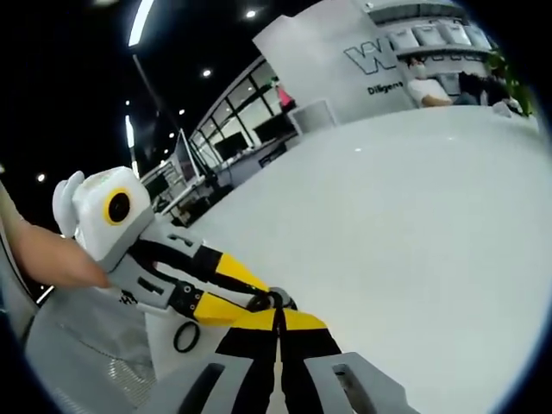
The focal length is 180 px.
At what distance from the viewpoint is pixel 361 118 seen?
6.450 feet

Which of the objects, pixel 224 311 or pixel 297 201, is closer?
pixel 224 311

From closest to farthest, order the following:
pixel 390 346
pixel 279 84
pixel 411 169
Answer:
pixel 390 346 → pixel 411 169 → pixel 279 84

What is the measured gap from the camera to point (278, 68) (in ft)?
6.439

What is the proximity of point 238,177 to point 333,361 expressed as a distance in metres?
2.445

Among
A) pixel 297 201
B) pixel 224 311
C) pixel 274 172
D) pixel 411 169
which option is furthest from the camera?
pixel 274 172

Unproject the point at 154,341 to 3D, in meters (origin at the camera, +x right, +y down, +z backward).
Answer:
(-0.177, 0.175, -0.173)

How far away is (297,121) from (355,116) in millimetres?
978

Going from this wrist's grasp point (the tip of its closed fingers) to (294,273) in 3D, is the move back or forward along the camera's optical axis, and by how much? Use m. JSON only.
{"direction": "forward", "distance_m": 0.055}

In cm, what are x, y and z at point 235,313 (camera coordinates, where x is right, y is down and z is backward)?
(-3.0, 6.7, -11.6)

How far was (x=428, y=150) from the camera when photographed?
24.1cm

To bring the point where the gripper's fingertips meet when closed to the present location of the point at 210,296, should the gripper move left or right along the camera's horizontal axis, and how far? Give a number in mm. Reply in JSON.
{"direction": "left", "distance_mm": 53}

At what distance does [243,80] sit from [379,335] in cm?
423.1

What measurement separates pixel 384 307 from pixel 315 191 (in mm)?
252

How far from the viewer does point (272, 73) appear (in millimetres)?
2647

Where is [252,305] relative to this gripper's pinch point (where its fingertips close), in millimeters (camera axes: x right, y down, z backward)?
(-25, 8, -10)

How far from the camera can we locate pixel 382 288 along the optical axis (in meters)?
0.116

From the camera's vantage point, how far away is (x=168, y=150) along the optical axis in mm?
4229

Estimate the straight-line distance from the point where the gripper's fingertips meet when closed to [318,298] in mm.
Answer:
34

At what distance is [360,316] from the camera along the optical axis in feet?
0.353

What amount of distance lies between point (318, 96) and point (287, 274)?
8.429 feet

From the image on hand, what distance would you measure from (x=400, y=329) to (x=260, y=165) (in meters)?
2.181

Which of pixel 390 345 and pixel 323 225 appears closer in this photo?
pixel 390 345

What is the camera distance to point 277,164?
74.0cm

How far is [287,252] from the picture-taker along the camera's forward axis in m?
0.217

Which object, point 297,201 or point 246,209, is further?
point 246,209

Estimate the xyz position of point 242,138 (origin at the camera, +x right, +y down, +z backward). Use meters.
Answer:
(-0.575, -1.317, -2.723)
